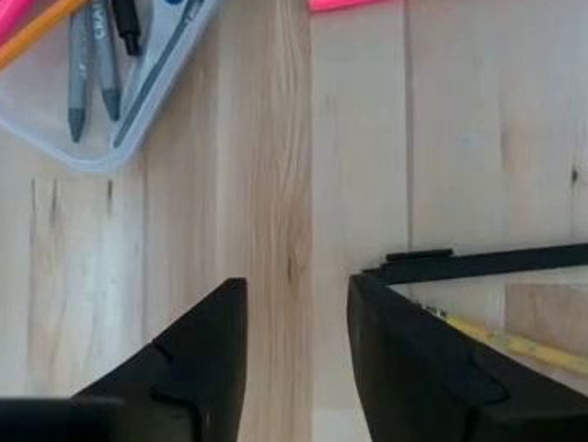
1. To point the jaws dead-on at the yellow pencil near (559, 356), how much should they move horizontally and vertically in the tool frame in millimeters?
125 right, then 84 down
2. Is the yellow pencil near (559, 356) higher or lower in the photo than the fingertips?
lower
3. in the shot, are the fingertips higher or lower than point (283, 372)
higher
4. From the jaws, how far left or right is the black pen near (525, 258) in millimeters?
110 right
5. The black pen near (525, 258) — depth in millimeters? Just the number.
232
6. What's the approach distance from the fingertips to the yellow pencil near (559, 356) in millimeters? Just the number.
99
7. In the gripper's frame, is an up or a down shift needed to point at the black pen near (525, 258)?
down
